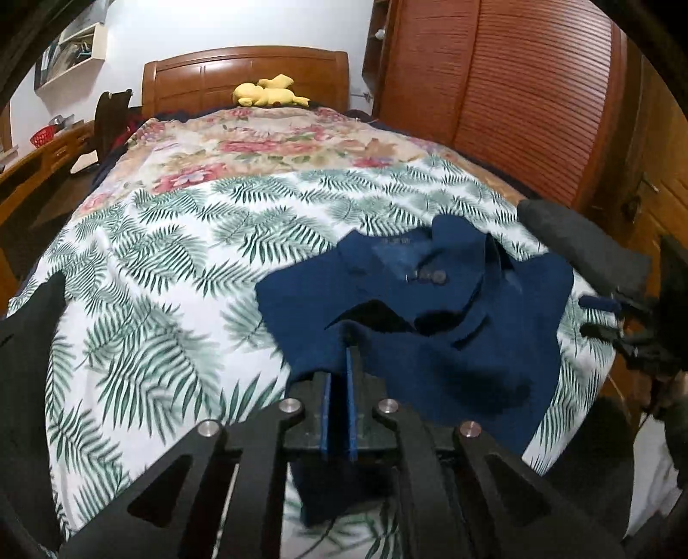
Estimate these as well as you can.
Which of these two is further from the camera: pixel column 428, row 85, the fern-printed bedsheet @ column 172, row 267?
pixel column 428, row 85
I want the depth gap: how far behind pixel column 229, row 316 is pixel column 277, row 66 in mm?
roughly 1000 millimetres
What is the distance between the camera and pixel column 252, row 196 in mm?
roughly 502 millimetres
How far into the scene is pixel column 350, row 146, counting from the camera in mm?
roughly 854 millimetres
